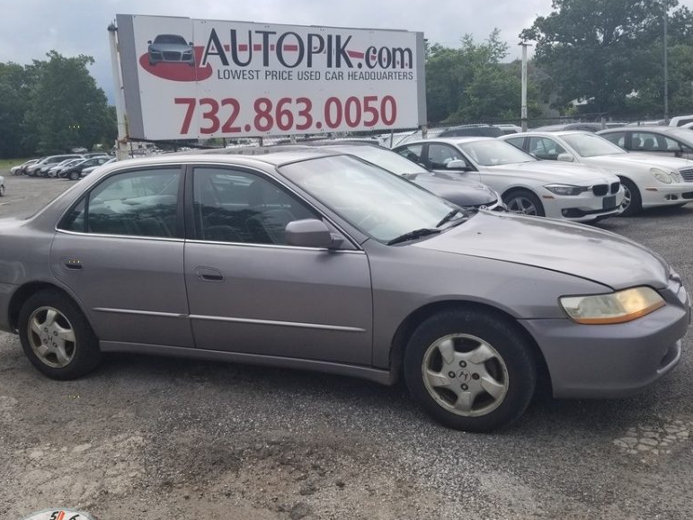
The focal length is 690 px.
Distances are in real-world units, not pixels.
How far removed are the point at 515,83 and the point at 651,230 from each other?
147 ft

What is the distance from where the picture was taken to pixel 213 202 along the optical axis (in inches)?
165

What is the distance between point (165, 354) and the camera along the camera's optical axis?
4.35m

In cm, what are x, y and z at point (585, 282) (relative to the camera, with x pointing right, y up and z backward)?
(116, -11, -339)

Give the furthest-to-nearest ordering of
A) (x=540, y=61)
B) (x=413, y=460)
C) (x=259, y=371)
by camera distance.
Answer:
(x=540, y=61)
(x=259, y=371)
(x=413, y=460)

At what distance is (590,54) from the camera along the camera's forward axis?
48.8 metres

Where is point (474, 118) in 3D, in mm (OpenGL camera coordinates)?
(9231, 10260, -50287)

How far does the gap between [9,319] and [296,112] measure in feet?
18.9

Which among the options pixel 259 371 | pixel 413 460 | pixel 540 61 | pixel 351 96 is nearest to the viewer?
pixel 413 460

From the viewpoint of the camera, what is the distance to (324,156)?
4680 millimetres

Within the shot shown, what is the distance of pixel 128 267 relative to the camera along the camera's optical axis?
4244 millimetres

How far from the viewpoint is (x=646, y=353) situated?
3.36 m

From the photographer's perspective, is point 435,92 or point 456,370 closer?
point 456,370

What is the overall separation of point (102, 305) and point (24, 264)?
68cm

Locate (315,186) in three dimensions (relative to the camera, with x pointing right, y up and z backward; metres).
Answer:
(-0.18, 0.44, -4.11)

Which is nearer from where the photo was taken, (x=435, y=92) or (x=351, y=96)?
(x=351, y=96)

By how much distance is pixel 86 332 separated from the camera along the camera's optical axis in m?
4.48

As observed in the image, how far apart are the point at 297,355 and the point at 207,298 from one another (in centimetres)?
65

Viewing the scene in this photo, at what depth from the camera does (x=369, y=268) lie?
3.70 m

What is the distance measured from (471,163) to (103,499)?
7941mm

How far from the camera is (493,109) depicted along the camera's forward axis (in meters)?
51.0

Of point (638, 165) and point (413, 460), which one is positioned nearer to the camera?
point (413, 460)

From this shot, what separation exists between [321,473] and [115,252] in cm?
202
